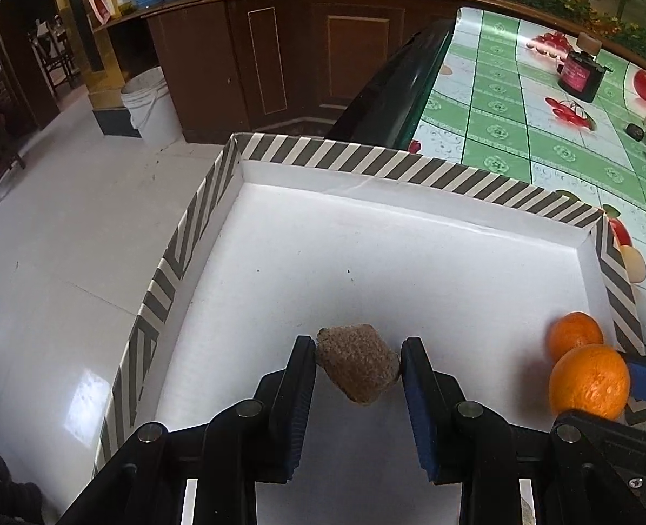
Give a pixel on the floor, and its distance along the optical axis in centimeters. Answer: 86,397, 85 cm
